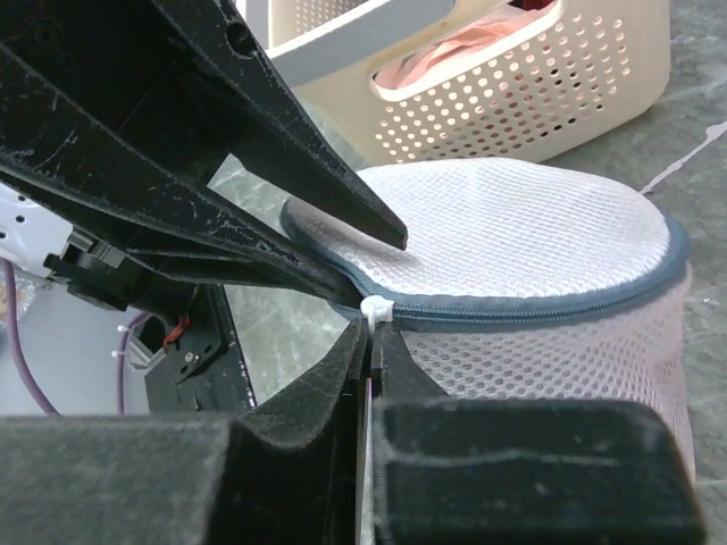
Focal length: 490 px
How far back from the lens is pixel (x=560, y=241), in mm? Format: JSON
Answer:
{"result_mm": 170}
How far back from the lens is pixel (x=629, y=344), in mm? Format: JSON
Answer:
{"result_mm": 157}
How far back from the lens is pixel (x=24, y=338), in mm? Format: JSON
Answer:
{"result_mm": 758}
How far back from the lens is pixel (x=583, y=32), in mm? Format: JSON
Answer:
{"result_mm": 279}
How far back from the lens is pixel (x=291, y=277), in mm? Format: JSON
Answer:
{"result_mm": 164}
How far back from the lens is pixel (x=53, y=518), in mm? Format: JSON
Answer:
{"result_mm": 30}
